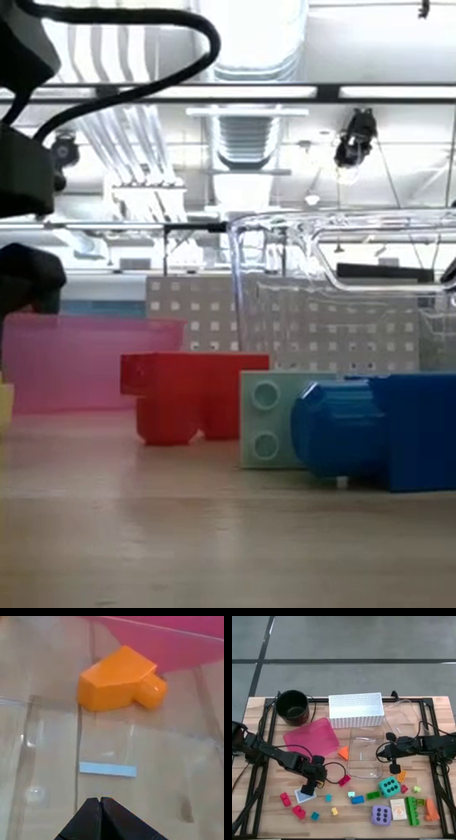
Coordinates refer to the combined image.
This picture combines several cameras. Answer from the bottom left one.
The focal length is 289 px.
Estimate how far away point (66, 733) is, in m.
0.24
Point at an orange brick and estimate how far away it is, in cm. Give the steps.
Location: (119, 679)
Endpoints: (78, 680), (159, 676)
Apparent size = √((159 - 78)² + (680 - 676)²) = 81 px
True size ≈ 7.1 cm
Depth = focal length × true size / apparent size = 289 × 7.1 / 81 = 25.3 cm
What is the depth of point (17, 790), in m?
0.21
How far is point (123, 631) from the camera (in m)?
0.30
